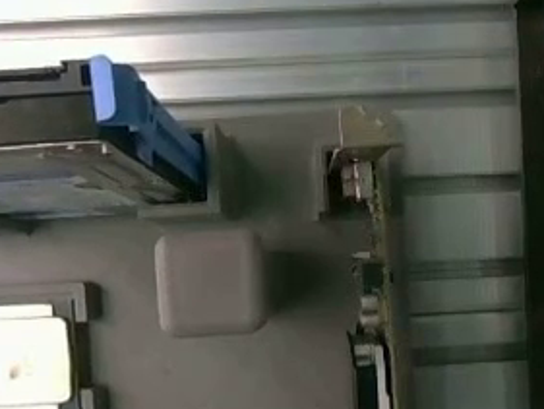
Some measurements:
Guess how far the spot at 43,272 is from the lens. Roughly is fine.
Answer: about 36 cm
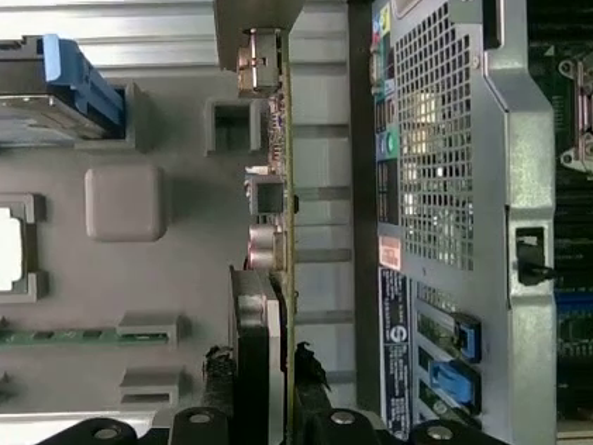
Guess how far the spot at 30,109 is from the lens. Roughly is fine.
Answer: about 20 cm
